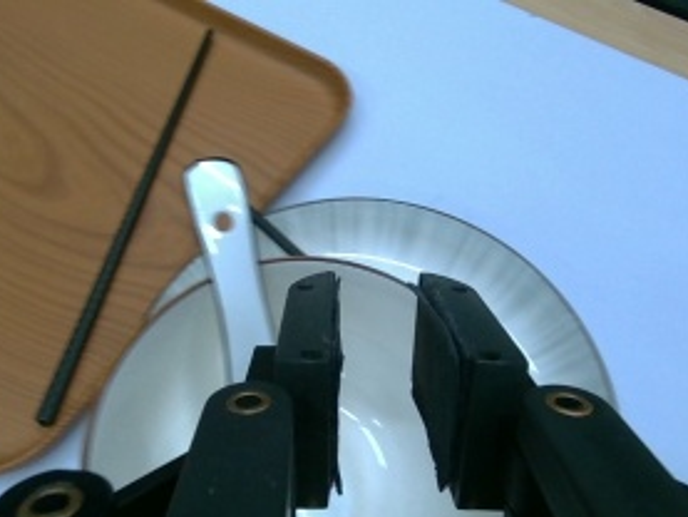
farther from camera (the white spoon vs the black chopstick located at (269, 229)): The black chopstick.
